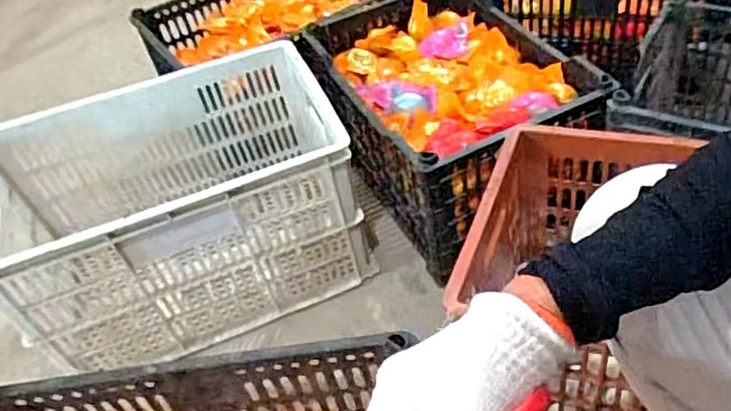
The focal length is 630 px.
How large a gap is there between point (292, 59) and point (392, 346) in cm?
57.3

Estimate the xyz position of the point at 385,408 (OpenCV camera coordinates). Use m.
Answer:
(0.011, 0.105, 0.321)

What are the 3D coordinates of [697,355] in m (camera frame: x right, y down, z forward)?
(0.205, 0.092, 0.365)

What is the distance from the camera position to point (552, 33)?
1153 mm

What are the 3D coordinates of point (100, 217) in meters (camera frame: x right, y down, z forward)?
(-0.421, 0.022, 1.083)

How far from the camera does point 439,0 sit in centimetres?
109.6

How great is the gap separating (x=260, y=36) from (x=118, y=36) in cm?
65.8

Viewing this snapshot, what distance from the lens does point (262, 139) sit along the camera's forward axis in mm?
1110

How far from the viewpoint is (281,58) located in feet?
3.365

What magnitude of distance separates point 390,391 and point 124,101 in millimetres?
805

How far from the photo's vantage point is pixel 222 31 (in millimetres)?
1237

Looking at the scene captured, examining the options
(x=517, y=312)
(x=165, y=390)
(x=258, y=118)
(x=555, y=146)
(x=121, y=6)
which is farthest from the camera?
(x=121, y=6)

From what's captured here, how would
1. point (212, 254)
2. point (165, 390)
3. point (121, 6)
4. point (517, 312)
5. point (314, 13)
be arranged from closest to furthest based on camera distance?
point (517, 312)
point (165, 390)
point (212, 254)
point (314, 13)
point (121, 6)

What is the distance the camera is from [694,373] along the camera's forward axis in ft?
1.221

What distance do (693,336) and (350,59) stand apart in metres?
0.810

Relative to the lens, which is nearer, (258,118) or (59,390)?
(59,390)

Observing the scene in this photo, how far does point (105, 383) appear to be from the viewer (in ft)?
2.135

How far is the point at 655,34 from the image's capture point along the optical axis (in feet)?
3.255

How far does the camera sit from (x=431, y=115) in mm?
925

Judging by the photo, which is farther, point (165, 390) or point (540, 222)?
point (540, 222)

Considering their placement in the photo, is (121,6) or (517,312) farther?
(121,6)

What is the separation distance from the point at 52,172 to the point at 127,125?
132 mm

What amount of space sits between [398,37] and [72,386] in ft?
2.405
